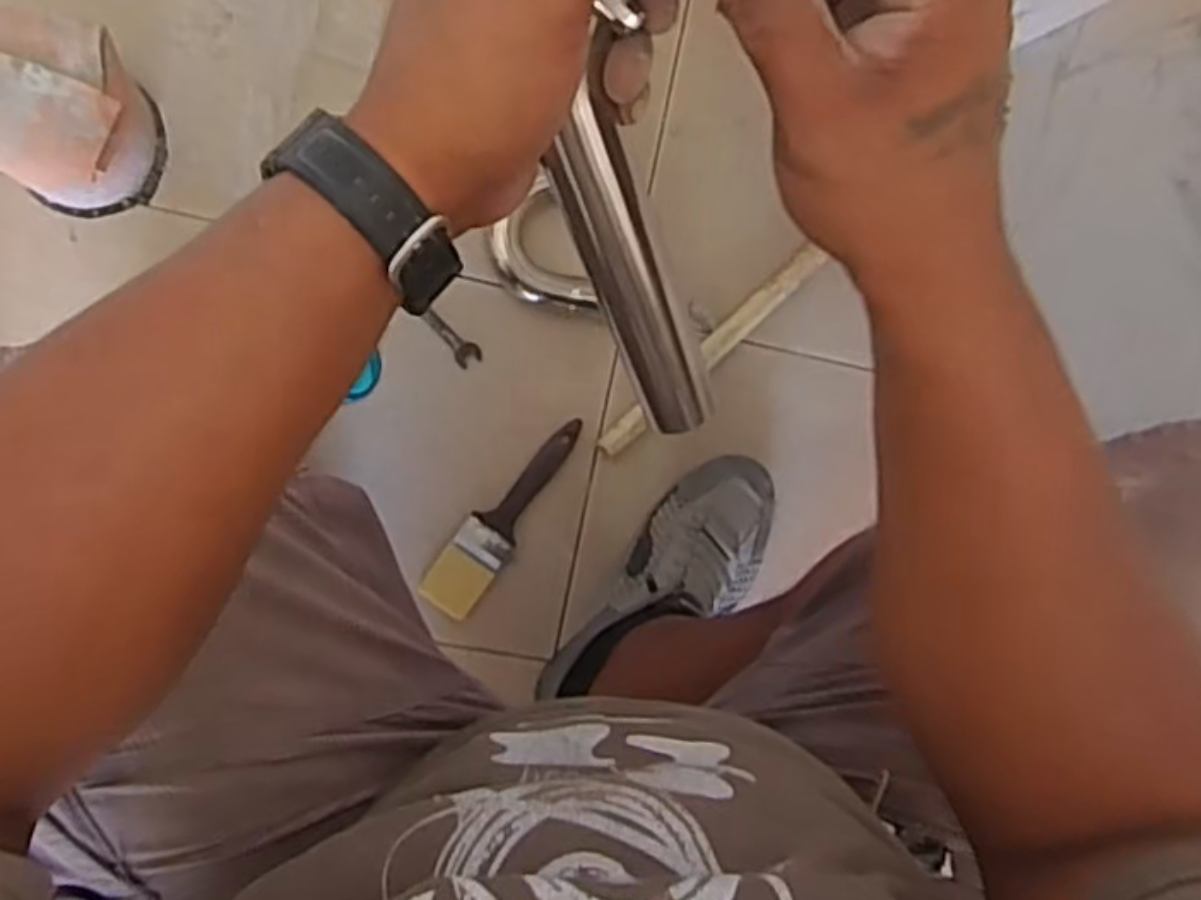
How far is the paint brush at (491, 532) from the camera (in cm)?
83.7
